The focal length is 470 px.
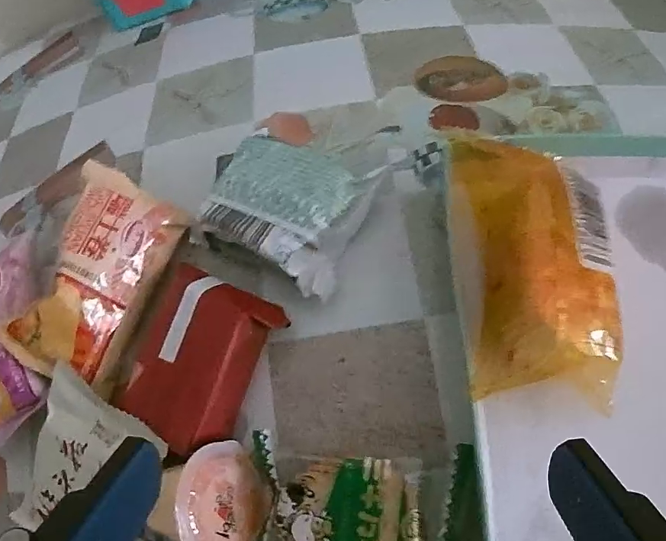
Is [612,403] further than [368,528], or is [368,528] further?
[612,403]

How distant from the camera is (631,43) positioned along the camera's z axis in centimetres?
24.8

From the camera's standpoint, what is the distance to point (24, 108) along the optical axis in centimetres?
29.9

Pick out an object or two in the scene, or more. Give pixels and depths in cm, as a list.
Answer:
- silver-green bag (290,201): 19.0 cm
- red box (198,354): 17.0 cm
- yellow chip bag (534,285): 14.6 cm
- green-striped cookie pack (358,522): 14.4 cm
- pink jelly cup (221,507): 14.9 cm

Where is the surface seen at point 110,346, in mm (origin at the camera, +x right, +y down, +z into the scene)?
(-98, 32, 188)

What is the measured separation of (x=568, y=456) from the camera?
0.086m

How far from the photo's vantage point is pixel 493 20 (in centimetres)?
26.5

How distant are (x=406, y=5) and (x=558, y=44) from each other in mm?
104

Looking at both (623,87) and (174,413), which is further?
(623,87)

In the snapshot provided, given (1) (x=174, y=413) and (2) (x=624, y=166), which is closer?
(1) (x=174, y=413)

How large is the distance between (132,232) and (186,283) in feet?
0.123

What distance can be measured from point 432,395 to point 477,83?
173 millimetres

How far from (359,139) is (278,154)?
0.170ft

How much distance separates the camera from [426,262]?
202 mm

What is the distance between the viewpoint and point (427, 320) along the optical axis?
192mm

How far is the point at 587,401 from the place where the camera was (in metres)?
0.165

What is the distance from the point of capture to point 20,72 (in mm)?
324

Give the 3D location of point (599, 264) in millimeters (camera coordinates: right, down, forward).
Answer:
(94, -3, 148)
